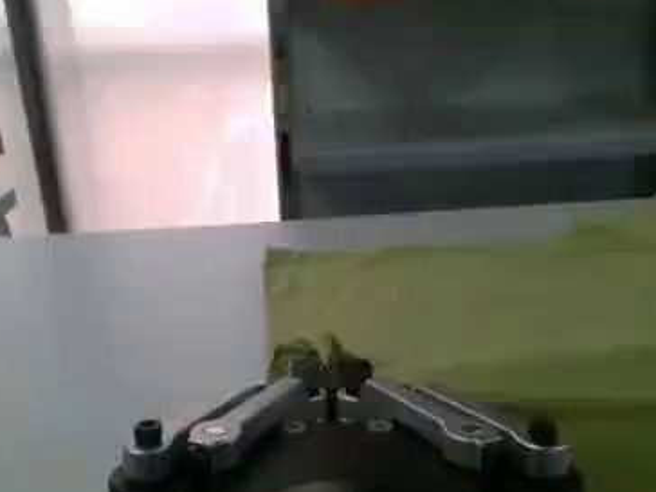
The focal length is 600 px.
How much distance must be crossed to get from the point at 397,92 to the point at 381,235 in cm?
99.1

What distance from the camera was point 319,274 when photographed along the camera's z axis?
1.541 feet

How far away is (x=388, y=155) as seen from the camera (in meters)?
1.11

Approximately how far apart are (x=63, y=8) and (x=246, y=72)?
52.0cm

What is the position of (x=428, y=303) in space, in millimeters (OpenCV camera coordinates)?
(69, 40, 423)

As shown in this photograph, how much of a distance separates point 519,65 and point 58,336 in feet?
4.43

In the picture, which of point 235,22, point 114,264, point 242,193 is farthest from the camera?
point 242,193

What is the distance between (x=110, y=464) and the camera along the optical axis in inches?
11.03

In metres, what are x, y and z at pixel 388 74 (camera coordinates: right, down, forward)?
(0.145, -0.417, 1.442)

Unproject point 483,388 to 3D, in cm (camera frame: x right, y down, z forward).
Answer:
(8.2, 7.5, 32.5)

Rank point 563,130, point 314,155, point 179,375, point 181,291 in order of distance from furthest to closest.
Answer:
point 563,130 > point 314,155 > point 181,291 > point 179,375

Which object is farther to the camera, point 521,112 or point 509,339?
point 521,112

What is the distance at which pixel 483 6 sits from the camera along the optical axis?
55.27 inches

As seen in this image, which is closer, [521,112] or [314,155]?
[314,155]

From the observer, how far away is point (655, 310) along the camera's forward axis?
403 mm

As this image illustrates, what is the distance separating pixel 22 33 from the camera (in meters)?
1.54

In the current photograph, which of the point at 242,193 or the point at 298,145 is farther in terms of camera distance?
the point at 242,193

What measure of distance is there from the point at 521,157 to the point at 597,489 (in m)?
0.96

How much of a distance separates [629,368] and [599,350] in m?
0.02

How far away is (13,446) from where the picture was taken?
293 mm

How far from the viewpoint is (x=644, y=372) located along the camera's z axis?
0.34 m

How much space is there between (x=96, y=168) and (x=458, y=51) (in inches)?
41.58

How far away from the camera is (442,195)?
1533mm
